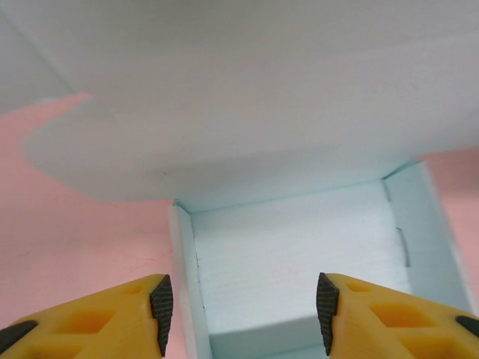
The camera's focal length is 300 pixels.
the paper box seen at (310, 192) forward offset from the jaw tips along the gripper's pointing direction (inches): 4.5
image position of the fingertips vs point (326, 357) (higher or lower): higher
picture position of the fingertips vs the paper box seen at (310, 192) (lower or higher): lower
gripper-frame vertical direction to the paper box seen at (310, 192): down
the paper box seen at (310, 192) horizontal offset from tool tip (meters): right 0.047
